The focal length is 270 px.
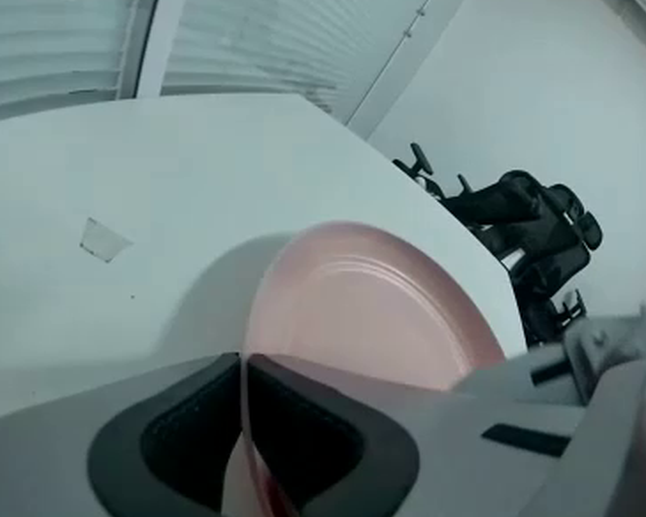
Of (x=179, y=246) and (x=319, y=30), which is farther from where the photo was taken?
(x=319, y=30)

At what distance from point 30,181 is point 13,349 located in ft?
0.353

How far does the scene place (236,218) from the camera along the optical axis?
0.184m

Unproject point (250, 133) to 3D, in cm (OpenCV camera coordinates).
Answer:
(-7.8, -14.5, 28.0)

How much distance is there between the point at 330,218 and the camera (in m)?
0.257

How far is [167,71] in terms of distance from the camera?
9.15 inches

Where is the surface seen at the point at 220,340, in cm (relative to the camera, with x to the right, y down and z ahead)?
(-5.0, 4.3, 12.7)

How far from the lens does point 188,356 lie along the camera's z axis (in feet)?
0.368

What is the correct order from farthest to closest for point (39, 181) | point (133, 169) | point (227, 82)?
1. point (227, 82)
2. point (133, 169)
3. point (39, 181)

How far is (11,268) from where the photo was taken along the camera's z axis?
0.071 m

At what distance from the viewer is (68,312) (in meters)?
0.084

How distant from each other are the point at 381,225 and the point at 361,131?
4.848ft

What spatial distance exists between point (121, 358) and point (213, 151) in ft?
0.637

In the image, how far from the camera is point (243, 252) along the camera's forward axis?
0.169 m

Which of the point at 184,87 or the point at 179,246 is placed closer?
the point at 179,246

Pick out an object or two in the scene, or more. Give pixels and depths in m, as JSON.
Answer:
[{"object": "pale scrap", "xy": [103, 239], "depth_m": 0.112}, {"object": "white table", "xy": [25, 254], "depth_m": 0.079}]

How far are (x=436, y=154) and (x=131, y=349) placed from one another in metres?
2.275

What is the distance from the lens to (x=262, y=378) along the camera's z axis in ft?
0.306
